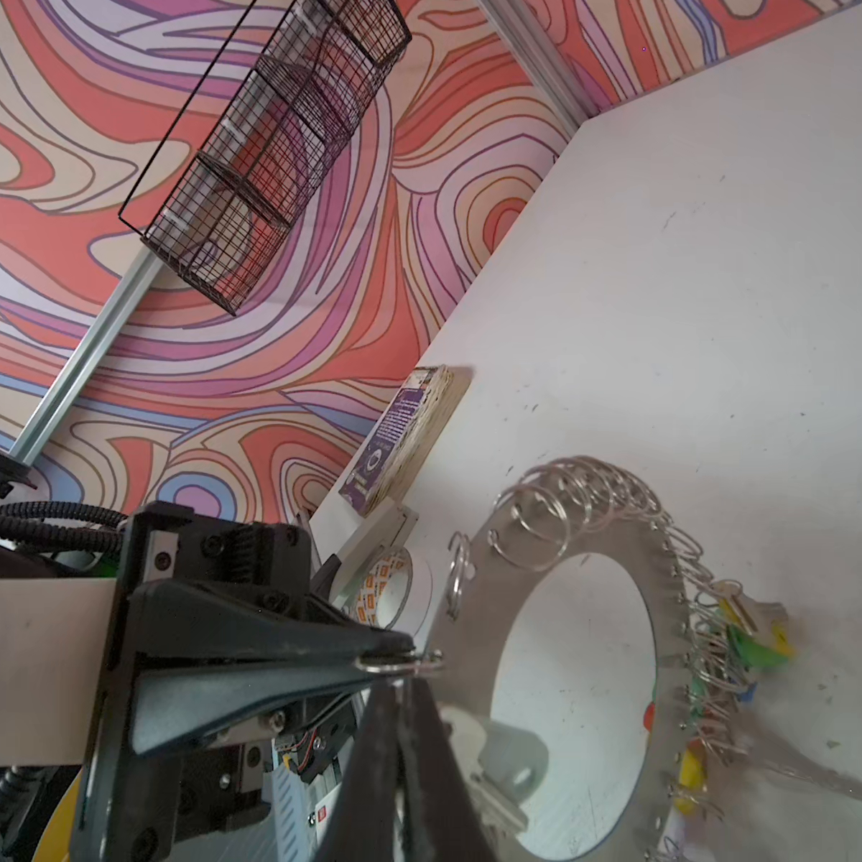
The forward distance from the fingertips along the gripper's pointing direction to the beige tape roll @ 396,589 is 28.6 centimetres.
For the fingers to line up with the beige tape roll @ 396,589, the hand should shift 0.4 centimetres left.
